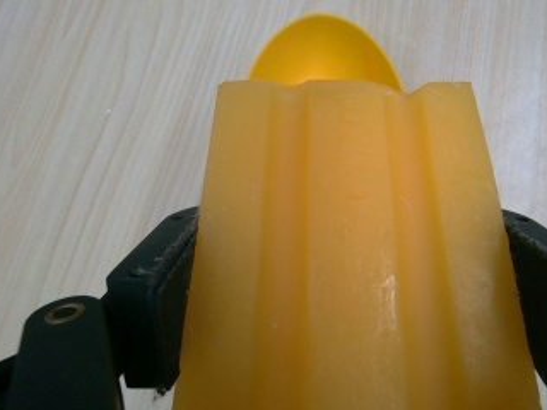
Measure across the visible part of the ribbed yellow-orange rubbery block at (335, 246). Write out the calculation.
True size: about 6.6 cm
Endpoints: (197, 246), (506, 246)
Size in the image = 506 - 197 = 309 px
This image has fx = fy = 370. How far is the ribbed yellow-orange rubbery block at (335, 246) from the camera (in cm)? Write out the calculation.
Distance from the camera = focal length * true size / size in the image = 370 * 6.6 / 309 = 7.9 cm
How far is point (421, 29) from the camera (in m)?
0.235
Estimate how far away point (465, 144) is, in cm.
8.6
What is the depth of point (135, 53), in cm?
25.3
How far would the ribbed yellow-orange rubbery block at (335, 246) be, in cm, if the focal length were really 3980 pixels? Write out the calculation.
Distance from the camera = focal length * true size / size in the image = 3980 * 6.6 / 309 = 85.0 cm
